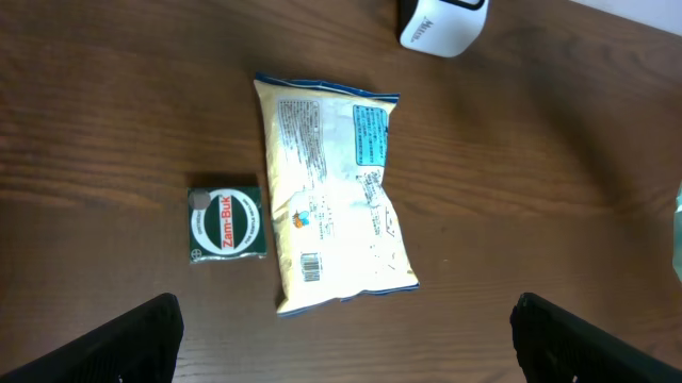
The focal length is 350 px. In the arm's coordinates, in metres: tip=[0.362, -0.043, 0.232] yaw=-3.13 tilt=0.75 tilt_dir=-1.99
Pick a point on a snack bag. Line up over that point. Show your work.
Snack bag: at (344, 261)
Going straight down, the gripper lands at: (247, 279)
Offset right in the picture ~ 0.077 m
Offset up in the picture ~ 0.017 m
Picture right, in the arm's axes = (cos(yaw), sin(yaw)) = (cos(-3.13), sin(-3.13)) = (-1.000, -0.012)
Picture up, in the arm's axes = (-sin(yaw), cos(yaw)) = (0.012, -1.000)
Move = offset right * picture right + offset up * picture up = 0.077 * (-1.000, -0.012) + 0.017 * (0.012, -1.000) = (-0.077, -0.018) m
Target = tip + move = (0.362, -0.043) + (-0.077, -0.018) = (0.285, -0.061) m
Distance to move = sqrt((-0.077)**2 + (-0.018)**2) = 0.079 m
Already lined up (within 0.02 m)? 0.079 >= 0.02, so no
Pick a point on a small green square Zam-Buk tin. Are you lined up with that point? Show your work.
Small green square Zam-Buk tin: at (226, 209)
Going straight down, the gripper lands at: (247, 279)
Offset right in the picture ~ -0.024 m
Offset up in the picture ~ 0.060 m
Picture right, in the arm's axes = (cos(yaw), sin(yaw)) = (cos(-3.13), sin(-3.13)) = (-1.000, -0.012)
Picture up, in the arm's axes = (-sin(yaw), cos(yaw)) = (0.012, -1.000)
Move = offset right * picture right + offset up * picture up = -0.024 * (-1.000, -0.012) + 0.060 * (0.012, -1.000) = (0.025, -0.060) m
Target = tip + move = (0.362, -0.043) + (0.025, -0.060) = (0.387, -0.103) m
Distance to move = sqrt(0.025**2 + (-0.060)**2) = 0.065 m
Lined up (within 0.02 m)? 0.065 >= 0.02, so no
